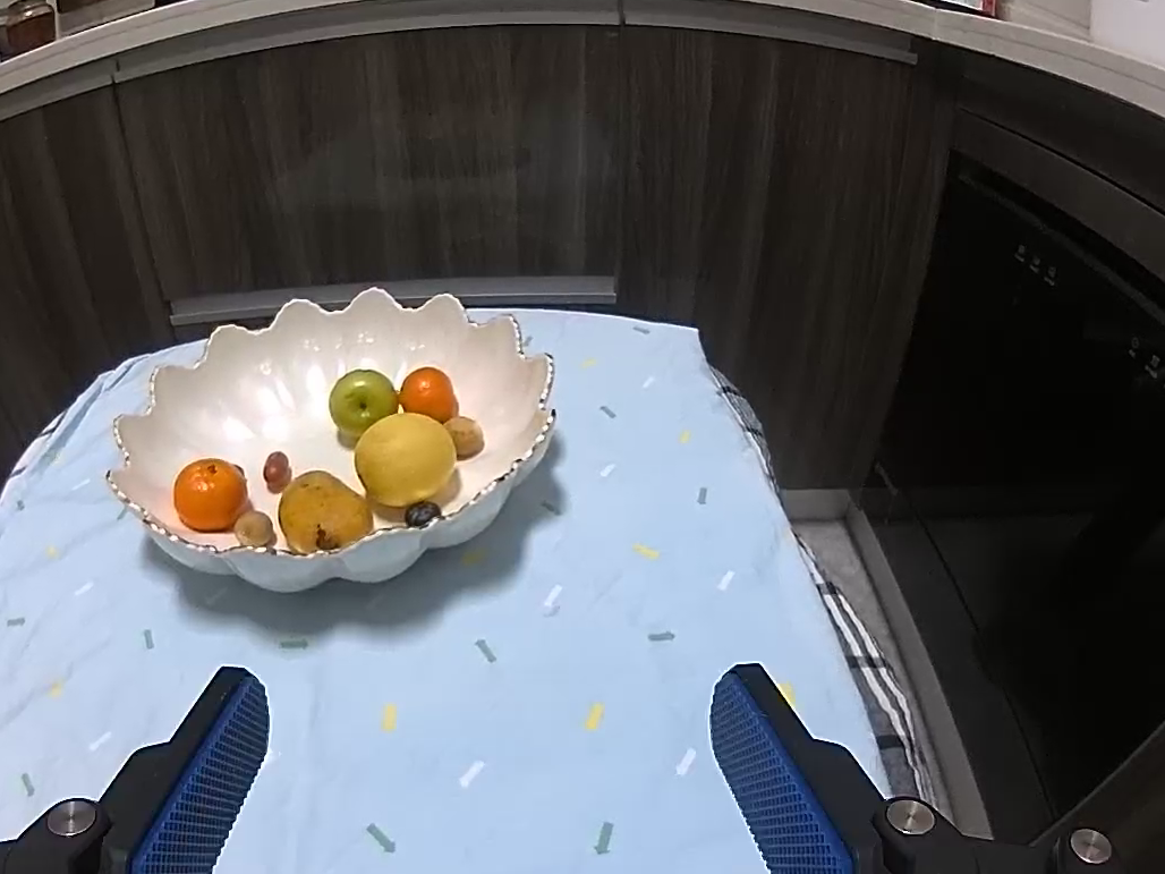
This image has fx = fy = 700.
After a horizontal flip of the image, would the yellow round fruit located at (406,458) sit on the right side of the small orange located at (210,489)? No
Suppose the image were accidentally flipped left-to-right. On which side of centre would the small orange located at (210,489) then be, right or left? Right
